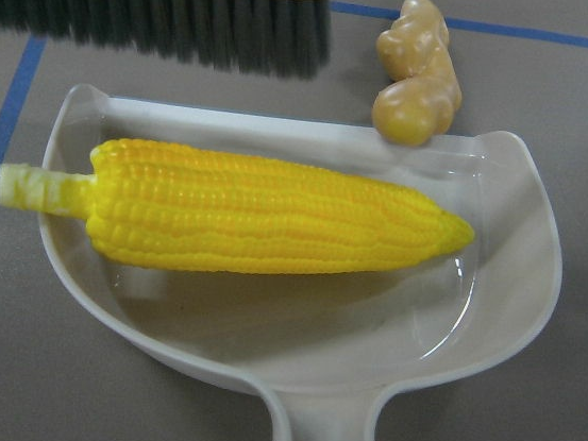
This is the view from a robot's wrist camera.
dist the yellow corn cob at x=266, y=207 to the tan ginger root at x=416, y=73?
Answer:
I get 152 millimetres.
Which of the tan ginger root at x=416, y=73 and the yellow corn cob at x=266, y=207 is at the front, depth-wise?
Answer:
It's the yellow corn cob.
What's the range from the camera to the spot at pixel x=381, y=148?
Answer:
Estimated at 278 millimetres.
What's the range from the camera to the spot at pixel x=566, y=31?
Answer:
It's about 365 millimetres away.
